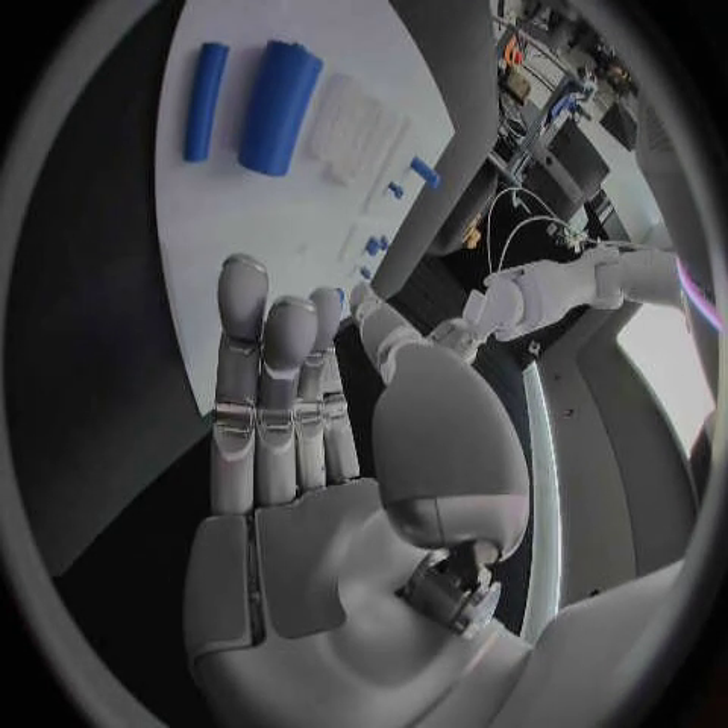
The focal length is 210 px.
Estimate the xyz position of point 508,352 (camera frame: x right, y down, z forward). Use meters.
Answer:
(2.192, -0.122, 2.483)

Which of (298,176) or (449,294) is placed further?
(449,294)

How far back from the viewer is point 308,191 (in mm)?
155

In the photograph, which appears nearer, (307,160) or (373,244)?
(307,160)

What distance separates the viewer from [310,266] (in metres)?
0.235

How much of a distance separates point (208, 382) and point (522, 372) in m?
3.550

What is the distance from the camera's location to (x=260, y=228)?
0.143 m

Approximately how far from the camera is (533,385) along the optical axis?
7.169 feet

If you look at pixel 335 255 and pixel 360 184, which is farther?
pixel 335 255

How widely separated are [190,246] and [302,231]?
0.110m

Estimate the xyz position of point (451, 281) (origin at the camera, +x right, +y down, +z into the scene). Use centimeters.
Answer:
(124.1, -87.4, 246.5)

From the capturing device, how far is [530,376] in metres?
2.333

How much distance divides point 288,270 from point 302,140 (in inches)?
4.48

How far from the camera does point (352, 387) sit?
0.948 m

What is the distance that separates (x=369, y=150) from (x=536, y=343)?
10.563 ft

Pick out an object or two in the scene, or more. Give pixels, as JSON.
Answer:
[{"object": "cylinders", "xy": [278, 105]}]

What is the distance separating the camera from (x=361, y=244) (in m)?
0.294

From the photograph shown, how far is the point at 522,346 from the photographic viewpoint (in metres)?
2.383
